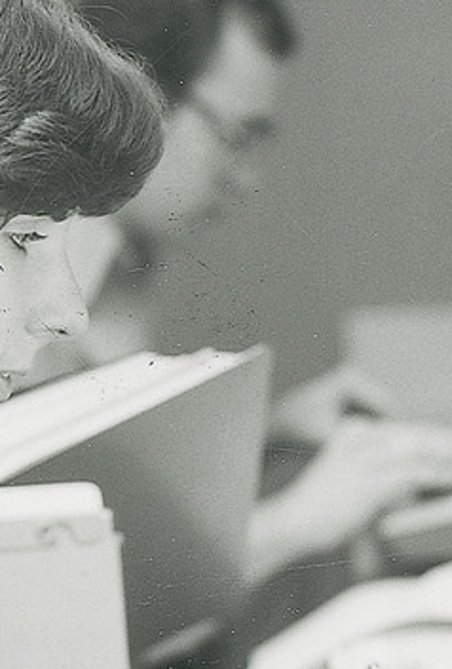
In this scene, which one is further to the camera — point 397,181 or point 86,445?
point 397,181

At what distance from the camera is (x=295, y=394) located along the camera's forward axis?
2590 mm

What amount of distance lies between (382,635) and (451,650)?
0.13 m

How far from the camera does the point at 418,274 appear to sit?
3107 millimetres

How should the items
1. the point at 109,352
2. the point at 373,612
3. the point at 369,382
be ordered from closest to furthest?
the point at 109,352
the point at 373,612
the point at 369,382

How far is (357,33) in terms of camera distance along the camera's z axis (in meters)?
3.24

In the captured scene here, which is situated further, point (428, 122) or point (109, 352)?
point (428, 122)

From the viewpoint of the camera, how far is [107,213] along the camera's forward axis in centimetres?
92

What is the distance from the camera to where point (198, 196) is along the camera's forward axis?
1.18 metres

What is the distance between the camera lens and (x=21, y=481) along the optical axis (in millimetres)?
1158

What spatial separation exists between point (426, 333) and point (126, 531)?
1.81m

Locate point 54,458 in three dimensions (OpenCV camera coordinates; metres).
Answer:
(-0.12, 0.09, 1.13)

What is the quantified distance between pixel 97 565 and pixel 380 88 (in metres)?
1.95

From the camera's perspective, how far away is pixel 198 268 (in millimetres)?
1042

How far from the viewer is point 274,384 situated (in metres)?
2.33

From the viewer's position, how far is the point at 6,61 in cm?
82

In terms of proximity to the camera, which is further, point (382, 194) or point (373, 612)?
point (382, 194)

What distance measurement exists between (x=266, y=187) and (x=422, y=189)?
0.91m

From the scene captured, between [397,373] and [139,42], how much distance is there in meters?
1.96

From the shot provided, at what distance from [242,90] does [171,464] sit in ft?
2.11

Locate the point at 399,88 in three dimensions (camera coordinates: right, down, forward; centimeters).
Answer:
(33, -46, 299)

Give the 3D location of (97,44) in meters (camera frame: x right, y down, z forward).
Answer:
(-0.07, -0.16, 0.88)

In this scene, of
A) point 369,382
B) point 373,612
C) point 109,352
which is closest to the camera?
point 109,352
